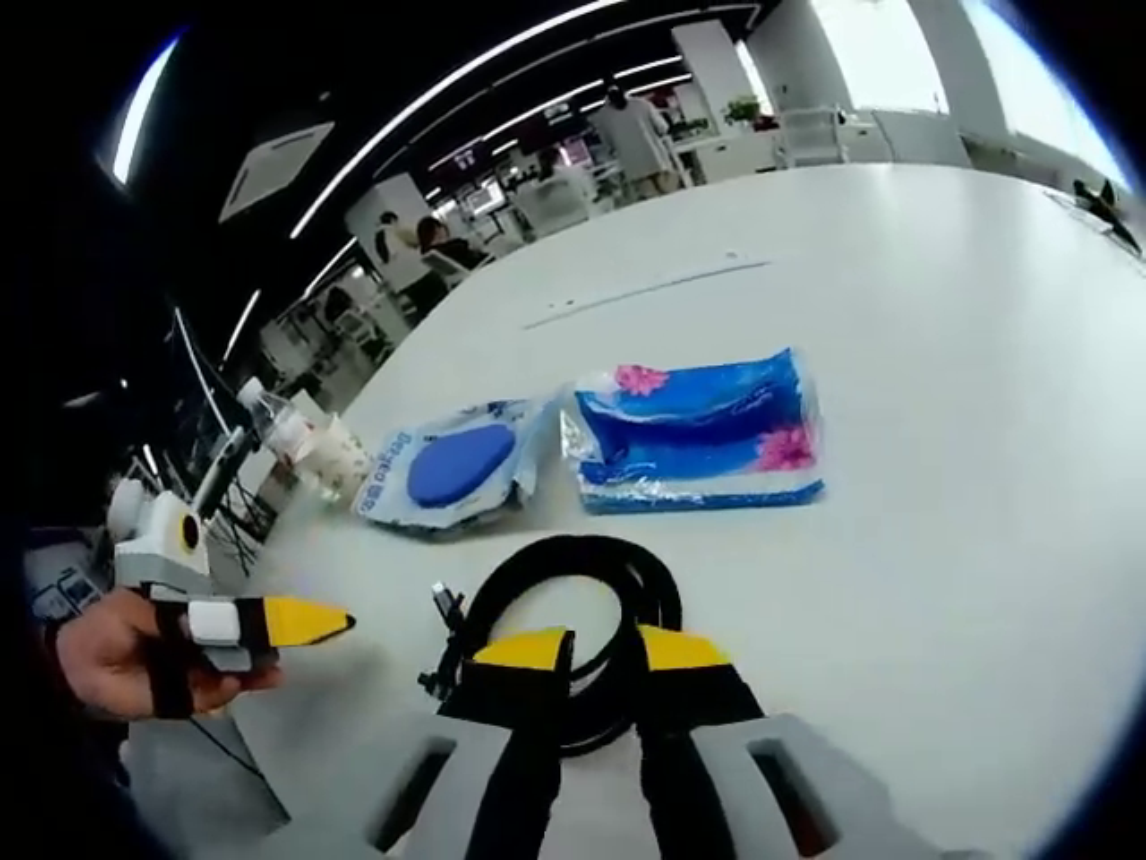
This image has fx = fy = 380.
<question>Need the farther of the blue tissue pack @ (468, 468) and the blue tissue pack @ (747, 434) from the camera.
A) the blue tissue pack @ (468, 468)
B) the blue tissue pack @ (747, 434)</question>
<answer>A</answer>
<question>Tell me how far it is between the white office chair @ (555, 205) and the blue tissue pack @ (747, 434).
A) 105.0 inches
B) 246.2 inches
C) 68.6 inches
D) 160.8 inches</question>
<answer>A</answer>
